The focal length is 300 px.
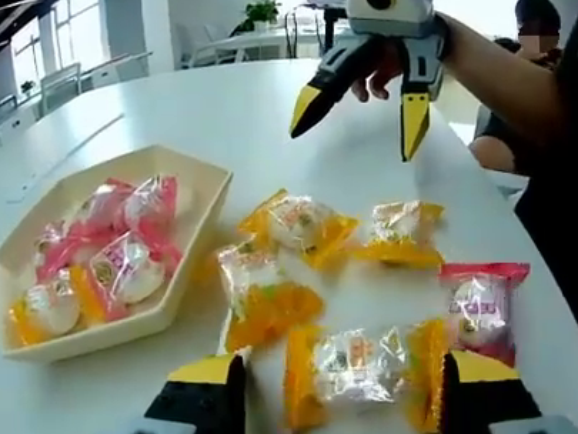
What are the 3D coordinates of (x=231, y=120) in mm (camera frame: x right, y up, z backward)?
(-79, 126, -383)

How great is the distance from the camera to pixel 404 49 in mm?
222

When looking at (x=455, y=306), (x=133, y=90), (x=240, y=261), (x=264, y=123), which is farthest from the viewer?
(x=133, y=90)

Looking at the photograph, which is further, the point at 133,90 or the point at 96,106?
the point at 133,90

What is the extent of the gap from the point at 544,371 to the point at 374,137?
27.1 cm

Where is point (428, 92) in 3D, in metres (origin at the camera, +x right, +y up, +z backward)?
(0.103, 0.096, -0.197)

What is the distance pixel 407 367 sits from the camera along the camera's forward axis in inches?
4.00

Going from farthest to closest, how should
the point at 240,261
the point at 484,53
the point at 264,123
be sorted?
the point at 264,123, the point at 484,53, the point at 240,261

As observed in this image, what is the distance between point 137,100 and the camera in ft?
1.936

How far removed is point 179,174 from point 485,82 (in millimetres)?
326

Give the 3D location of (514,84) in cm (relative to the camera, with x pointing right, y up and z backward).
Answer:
(24.2, 14.9, -23.9)

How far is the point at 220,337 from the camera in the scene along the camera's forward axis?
0.137m

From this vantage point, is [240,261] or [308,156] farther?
[308,156]

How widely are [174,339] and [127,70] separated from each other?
3397mm

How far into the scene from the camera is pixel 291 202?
0.179 metres

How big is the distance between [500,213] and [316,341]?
171 millimetres

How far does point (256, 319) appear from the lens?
0.126 m

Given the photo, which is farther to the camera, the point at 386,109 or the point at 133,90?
the point at 133,90

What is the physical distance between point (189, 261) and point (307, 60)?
2.587ft

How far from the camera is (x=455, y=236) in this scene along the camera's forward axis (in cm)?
17.5

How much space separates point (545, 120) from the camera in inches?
9.20

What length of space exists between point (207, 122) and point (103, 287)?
30.6 centimetres

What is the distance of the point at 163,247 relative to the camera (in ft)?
0.529
